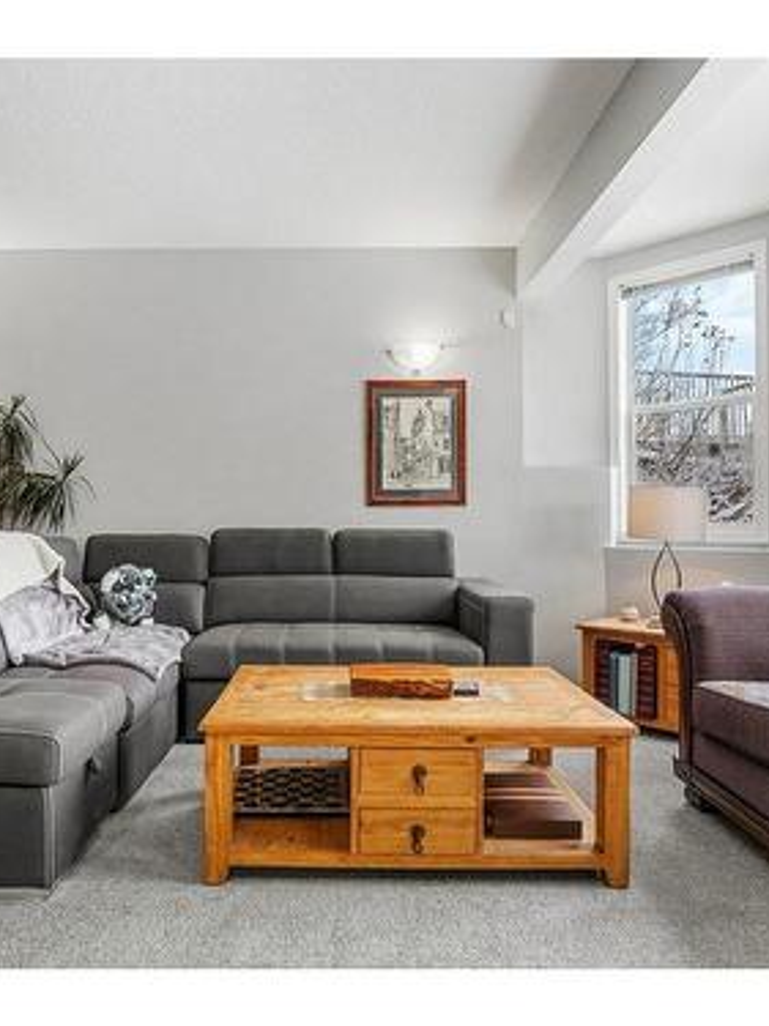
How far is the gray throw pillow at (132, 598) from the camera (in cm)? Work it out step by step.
Edge pixels: (128, 562), (128, 626)
True size: about 30.4 cm
Apparent size = 626 - 562 = 64 px
Focal length: about 760 px
Depth = focal length * true size / apparent size = 760 * 30.4 / 64 = 361.0 cm
